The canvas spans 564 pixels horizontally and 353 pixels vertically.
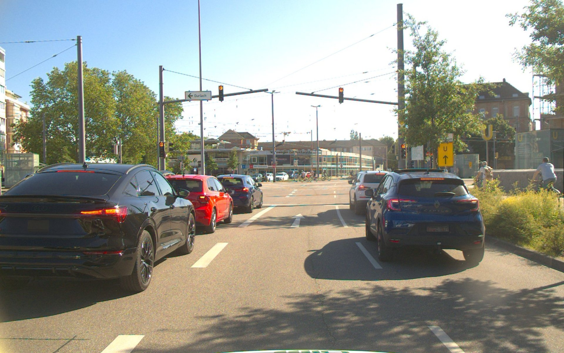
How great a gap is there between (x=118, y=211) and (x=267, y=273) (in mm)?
2606

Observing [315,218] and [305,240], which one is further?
[315,218]

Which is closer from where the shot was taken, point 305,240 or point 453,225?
point 453,225

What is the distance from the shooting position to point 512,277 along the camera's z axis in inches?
280

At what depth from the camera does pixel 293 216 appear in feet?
56.5

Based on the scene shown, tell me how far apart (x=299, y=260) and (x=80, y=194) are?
13.3ft

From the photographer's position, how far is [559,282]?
6.79 meters

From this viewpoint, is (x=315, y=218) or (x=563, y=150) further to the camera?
(x=563, y=150)

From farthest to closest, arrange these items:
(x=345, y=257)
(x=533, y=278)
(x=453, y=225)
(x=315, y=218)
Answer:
(x=315, y=218), (x=345, y=257), (x=453, y=225), (x=533, y=278)

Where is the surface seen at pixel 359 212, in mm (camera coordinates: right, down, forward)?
(2810, 1437, 18386)

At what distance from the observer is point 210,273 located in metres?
7.27

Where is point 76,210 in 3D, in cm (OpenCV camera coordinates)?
(-239, 40, 540)

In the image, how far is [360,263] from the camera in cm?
824

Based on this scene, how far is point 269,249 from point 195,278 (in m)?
2.92

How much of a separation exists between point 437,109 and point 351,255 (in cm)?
1189

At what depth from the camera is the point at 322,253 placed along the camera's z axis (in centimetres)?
914

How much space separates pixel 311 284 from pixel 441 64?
49.3 feet

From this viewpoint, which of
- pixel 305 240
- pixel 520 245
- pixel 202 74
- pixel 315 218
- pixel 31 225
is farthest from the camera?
pixel 202 74

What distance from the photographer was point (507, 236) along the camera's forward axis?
419 inches

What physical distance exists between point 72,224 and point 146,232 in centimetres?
104

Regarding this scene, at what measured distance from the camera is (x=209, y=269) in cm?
753

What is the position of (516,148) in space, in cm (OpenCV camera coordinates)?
(1881, -198, 3875)

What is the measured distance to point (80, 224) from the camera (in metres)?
5.37
